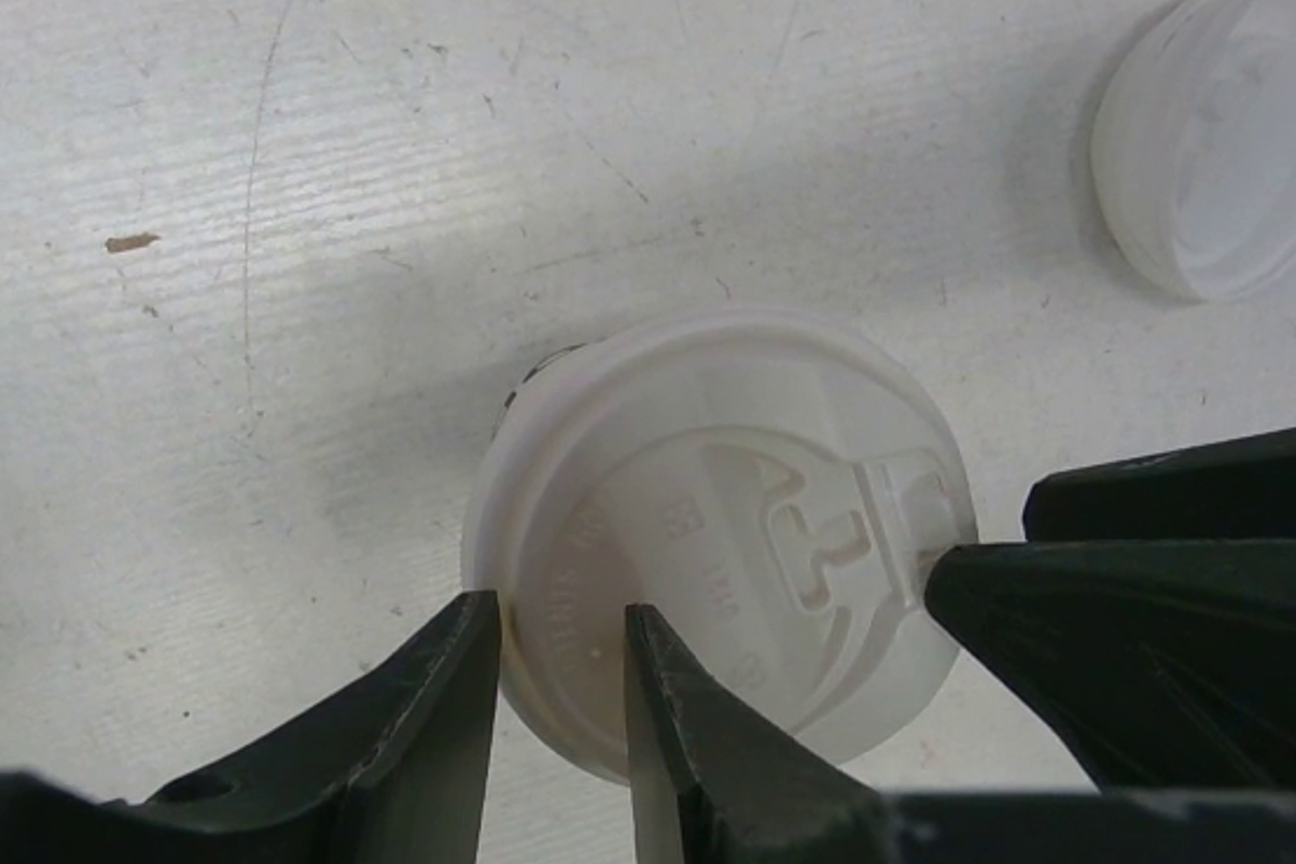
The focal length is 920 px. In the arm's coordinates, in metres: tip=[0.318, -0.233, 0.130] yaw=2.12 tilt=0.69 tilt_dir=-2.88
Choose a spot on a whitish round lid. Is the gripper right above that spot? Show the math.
Whitish round lid: at (741, 472)
Going straight down, the gripper lands at: (557, 618)
Gap right in the image ≈ 0.029 m
Gap up in the image ≈ 0.024 m
Image right, in the arm's axes = (cos(yaw), sin(yaw)) = (cos(2.12), sin(2.12)) = (-0.522, 0.853)
Image up, in the arm's axes = (-sin(yaw), cos(yaw)) = (-0.853, -0.522)
Move = gap right × image right + gap up × image up = 0.029 × (-0.522, 0.853) + 0.024 × (-0.853, -0.522) = (-0.036, 0.012) m
New position = tip + move = (0.318, -0.233) + (-0.036, 0.012) = (0.282, -0.221) m
Distance to move = √((-0.036)² + 0.012²) = 0.038 m
Lined up (within 0.02 m)? 0.038 ≥ 0.02, so no
